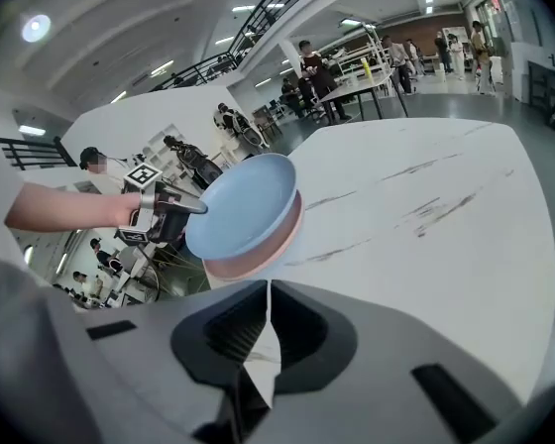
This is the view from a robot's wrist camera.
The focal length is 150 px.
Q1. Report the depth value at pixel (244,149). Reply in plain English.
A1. In camera coordinates, pixel (244,149) has a depth of 375 cm.

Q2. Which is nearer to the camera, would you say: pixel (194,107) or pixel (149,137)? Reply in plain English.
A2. Between pixel (149,137) and pixel (194,107), the nearer to the camera turns out to be pixel (149,137).

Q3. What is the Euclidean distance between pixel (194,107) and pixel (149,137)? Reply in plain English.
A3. The distance separating pixel (194,107) and pixel (149,137) is roughly 135 cm.

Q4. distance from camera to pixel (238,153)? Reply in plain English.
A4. Pixel (238,153) appears at a camera distance of 369 cm.

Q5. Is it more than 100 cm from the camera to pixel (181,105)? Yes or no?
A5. Yes.

